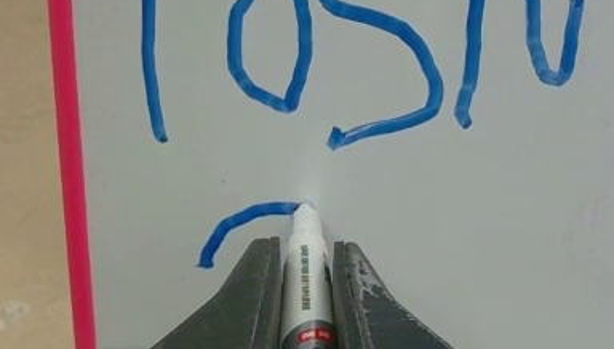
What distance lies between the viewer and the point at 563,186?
0.180 metres

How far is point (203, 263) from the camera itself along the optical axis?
187 millimetres

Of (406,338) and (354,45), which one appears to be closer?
(406,338)

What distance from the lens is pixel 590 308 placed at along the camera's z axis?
190mm

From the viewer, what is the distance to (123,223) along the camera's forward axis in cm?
18.3

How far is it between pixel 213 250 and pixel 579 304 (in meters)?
0.101

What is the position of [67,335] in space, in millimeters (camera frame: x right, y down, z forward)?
(-112, 75, 329)

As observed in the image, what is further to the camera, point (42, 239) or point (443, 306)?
point (42, 239)

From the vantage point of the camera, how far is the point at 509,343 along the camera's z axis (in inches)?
7.64

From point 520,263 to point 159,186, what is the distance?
0.321 feet

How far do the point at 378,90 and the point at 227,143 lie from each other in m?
0.040

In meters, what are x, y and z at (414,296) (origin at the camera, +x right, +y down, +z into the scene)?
(0.029, 0.033, 0.190)

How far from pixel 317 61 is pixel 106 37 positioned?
0.051m

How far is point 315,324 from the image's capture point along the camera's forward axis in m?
0.113

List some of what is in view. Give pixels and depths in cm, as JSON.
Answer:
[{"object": "marker", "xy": [307, 304], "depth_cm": 12.0}]

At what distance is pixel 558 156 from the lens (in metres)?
0.177

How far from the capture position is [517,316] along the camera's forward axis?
19.1cm
